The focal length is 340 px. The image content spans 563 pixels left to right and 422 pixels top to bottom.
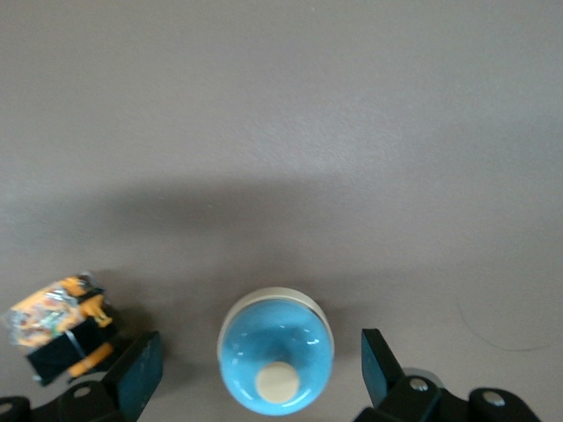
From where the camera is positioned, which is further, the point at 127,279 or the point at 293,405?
the point at 127,279

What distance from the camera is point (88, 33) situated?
0.176 m

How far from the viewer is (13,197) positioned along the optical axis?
18.3 centimetres

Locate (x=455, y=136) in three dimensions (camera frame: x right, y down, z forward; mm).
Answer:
(95, -42, 187)

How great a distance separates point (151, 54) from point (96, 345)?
0.501ft

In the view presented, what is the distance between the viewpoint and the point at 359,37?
18.1 cm

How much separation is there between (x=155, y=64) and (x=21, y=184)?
97 millimetres

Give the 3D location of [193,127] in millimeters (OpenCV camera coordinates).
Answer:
(-48, -46, 183)

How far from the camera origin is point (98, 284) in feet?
0.621

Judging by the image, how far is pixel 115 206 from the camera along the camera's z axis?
0.185 meters

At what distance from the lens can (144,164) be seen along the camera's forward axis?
184 millimetres

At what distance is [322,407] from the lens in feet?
0.663

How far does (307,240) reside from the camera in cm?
19.1

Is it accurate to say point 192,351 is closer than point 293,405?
No

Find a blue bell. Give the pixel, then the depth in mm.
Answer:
(275, 352), 160 mm

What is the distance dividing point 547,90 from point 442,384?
0.178m

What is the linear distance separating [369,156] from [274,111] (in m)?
0.057
